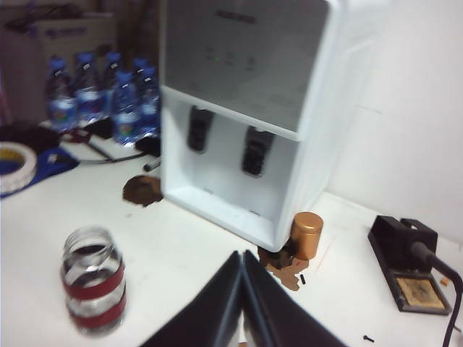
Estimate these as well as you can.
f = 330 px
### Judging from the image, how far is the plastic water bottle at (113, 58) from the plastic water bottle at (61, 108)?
About 0.189 metres

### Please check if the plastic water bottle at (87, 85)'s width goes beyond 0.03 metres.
Yes

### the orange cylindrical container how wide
About 0.046 metres

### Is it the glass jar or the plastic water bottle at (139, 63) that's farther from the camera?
The plastic water bottle

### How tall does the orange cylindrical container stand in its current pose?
About 0.068 metres

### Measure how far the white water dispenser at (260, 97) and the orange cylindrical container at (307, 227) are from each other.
About 0.226 metres

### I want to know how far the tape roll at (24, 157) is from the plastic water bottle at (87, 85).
About 0.290 metres

